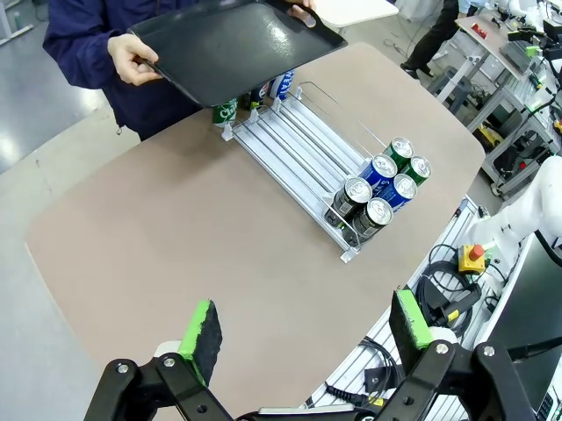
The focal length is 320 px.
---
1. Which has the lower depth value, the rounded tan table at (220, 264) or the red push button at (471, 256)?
rounded tan table
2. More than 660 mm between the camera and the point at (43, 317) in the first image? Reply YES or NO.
YES
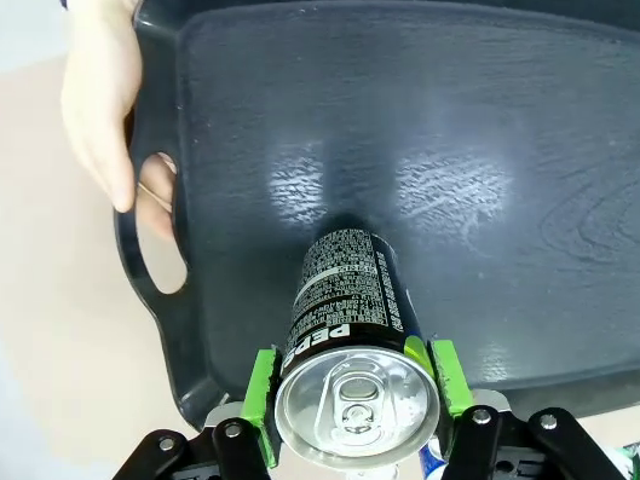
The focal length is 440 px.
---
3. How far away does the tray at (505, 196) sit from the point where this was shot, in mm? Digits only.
268
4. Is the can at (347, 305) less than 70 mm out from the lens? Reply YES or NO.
NO
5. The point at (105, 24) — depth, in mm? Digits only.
212
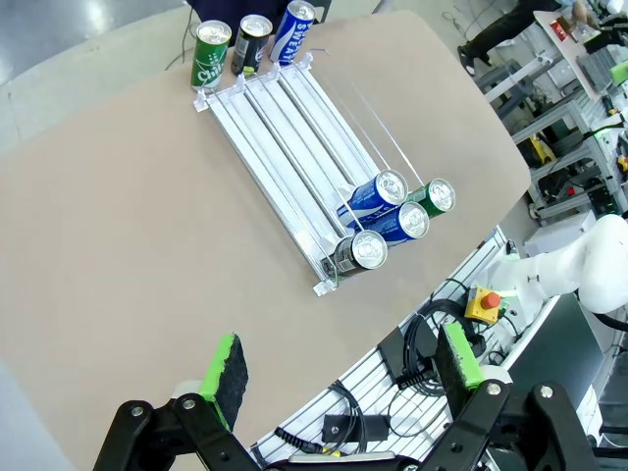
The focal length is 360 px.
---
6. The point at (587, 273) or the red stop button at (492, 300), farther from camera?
red stop button at (492, 300)
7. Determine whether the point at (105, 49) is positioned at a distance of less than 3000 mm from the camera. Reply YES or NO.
YES
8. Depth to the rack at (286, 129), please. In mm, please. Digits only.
594
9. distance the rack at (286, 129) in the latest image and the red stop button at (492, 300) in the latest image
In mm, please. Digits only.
590
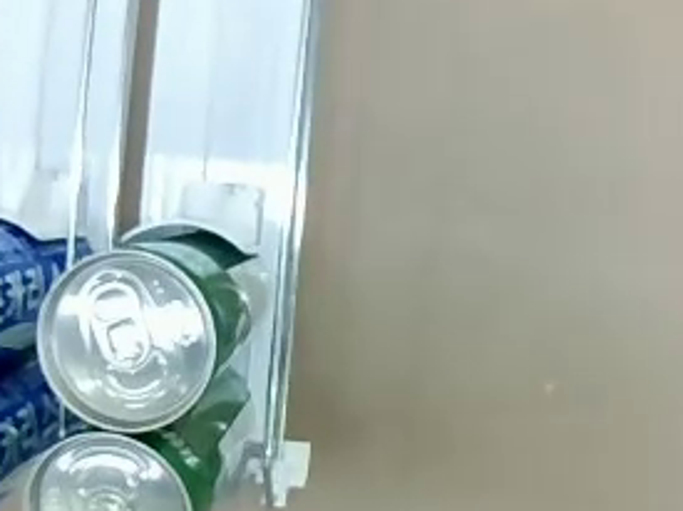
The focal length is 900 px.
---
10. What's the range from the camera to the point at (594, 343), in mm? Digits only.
377
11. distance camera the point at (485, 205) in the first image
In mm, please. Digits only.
2134
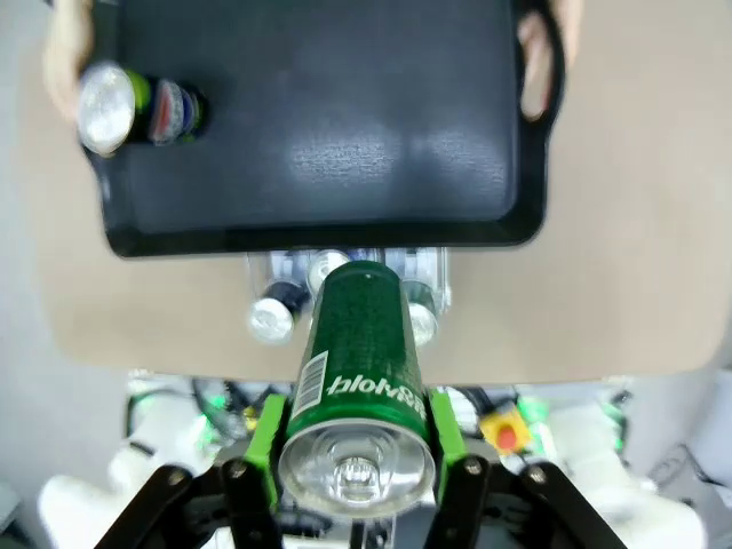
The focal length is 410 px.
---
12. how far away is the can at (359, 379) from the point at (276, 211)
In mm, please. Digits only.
255
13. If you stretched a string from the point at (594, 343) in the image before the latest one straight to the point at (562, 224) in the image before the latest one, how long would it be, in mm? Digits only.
53
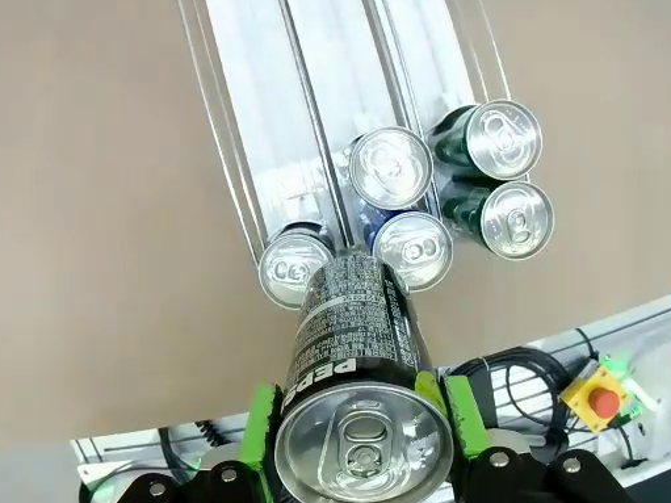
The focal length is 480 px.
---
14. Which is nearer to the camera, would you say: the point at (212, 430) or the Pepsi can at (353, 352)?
Pepsi can at (353, 352)
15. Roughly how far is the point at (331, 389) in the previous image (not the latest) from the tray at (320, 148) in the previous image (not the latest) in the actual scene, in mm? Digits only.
253
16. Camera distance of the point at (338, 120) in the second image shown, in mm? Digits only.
264
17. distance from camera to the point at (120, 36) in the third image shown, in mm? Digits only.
1420
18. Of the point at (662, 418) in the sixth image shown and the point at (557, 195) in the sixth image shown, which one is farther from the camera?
point at (662, 418) in the sixth image shown
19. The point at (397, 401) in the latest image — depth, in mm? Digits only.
118
